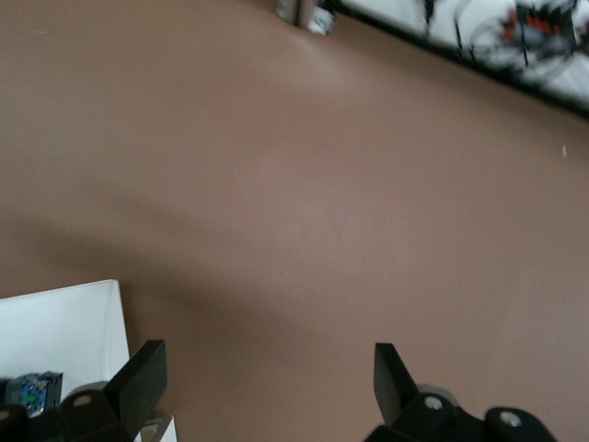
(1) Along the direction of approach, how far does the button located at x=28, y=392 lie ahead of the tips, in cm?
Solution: 20.6 cm.
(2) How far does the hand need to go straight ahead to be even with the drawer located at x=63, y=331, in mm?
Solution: 236 mm.
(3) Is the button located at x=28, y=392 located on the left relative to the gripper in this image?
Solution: Yes.
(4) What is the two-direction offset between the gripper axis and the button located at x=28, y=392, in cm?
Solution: Left: 27.8 cm, down: 15.0 cm.
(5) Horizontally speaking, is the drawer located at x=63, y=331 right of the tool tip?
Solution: No.
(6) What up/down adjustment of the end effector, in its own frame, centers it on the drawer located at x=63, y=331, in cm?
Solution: Down: 9.3 cm.
